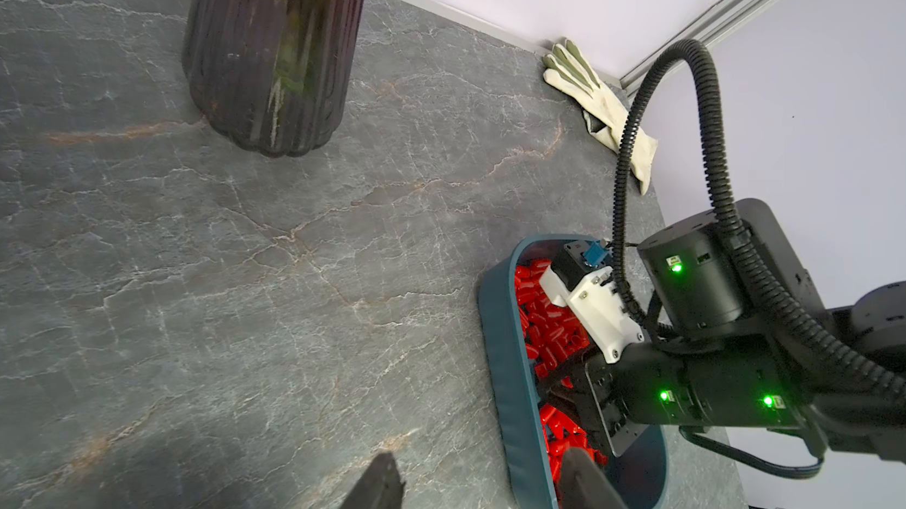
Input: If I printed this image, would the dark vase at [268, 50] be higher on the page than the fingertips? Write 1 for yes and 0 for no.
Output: 1
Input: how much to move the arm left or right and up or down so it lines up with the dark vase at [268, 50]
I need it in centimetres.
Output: left 12, up 10
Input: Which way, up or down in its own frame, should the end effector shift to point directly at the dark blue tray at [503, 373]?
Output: down
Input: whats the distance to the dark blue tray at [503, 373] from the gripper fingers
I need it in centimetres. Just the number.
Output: 22
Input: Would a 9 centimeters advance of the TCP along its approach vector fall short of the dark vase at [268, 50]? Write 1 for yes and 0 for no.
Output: 1
